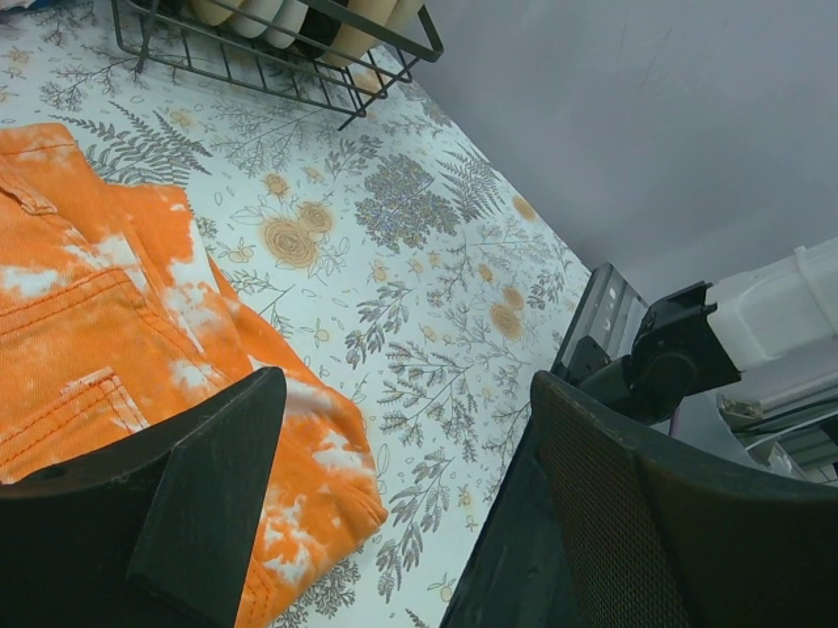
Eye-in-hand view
With respect to the fingers, the orange cloth at pixel (126,327) is located on the left.
The forward distance from the fingertips along the tool axis to the rack at pixel (170,38) is 353 mm.
The side of the gripper that the plate at pixel (280,39) is on is the left.
